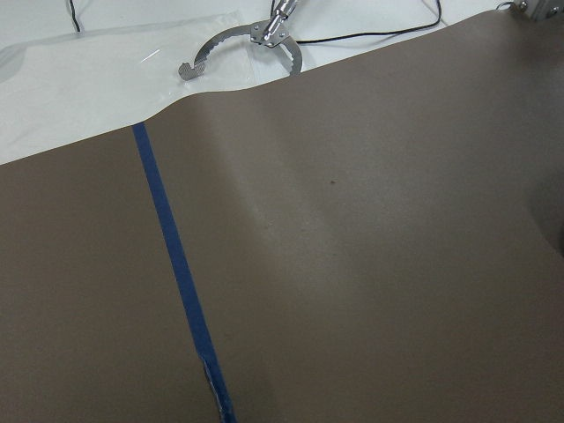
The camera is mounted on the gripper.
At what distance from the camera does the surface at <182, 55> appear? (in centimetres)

53 centimetres.

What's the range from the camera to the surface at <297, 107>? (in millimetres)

339 millimetres.

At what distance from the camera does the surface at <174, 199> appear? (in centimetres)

30 centimetres.

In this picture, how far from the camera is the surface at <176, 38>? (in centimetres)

55 centimetres.

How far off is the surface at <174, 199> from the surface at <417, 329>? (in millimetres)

186 millimetres.

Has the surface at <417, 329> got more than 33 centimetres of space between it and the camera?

No.

